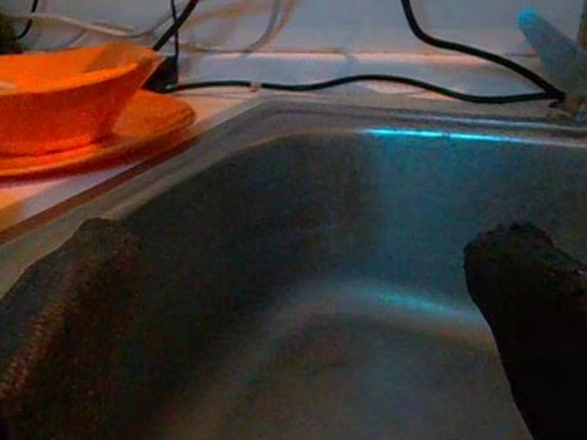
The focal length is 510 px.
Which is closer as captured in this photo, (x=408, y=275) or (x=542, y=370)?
(x=542, y=370)

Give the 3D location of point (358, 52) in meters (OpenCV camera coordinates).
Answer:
(0.062, -0.164, 0.487)

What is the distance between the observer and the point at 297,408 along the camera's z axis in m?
0.38

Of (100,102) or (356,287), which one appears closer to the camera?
(100,102)

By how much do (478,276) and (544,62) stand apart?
325 mm

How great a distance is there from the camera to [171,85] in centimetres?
55.1

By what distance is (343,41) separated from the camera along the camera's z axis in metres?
0.49

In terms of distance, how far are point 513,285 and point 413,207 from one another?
0.34m

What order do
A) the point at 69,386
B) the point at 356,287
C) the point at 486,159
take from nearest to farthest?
1. the point at 69,386
2. the point at 486,159
3. the point at 356,287

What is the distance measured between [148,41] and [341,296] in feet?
1.18

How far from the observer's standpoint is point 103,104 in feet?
1.13

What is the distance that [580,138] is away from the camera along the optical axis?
357 millimetres

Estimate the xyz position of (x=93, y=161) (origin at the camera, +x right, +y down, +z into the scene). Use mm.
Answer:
(-135, -40, 333)

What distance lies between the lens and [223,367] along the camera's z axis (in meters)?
0.38

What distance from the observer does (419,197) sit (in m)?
0.41

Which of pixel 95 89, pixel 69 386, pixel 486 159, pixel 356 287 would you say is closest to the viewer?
pixel 69 386

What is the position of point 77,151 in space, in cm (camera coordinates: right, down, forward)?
(-16.0, -5.1, 36.2)

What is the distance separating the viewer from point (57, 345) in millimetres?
64

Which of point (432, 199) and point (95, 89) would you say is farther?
point (432, 199)

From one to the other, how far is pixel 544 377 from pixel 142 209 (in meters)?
0.26

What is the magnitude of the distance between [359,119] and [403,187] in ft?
0.22

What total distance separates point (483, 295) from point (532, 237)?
1.3 cm

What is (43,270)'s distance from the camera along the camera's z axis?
7.4 cm
